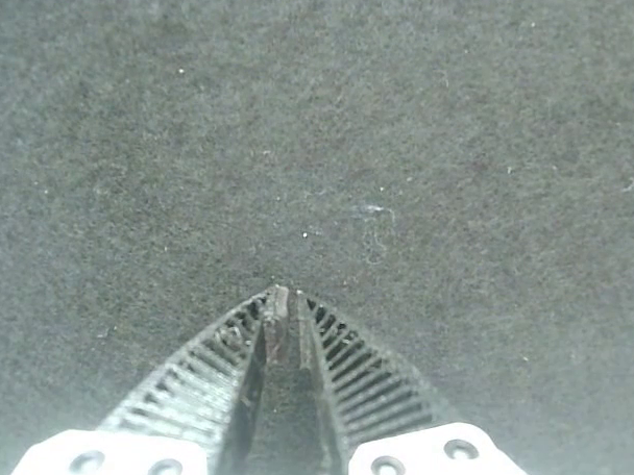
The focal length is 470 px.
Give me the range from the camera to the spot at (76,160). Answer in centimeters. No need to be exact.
15 centimeters

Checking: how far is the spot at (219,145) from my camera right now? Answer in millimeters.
140 millimeters

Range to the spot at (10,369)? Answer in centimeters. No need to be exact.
15 centimeters

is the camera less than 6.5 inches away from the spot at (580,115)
yep

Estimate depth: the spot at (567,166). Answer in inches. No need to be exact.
5 inches

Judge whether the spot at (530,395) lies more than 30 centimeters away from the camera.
nope

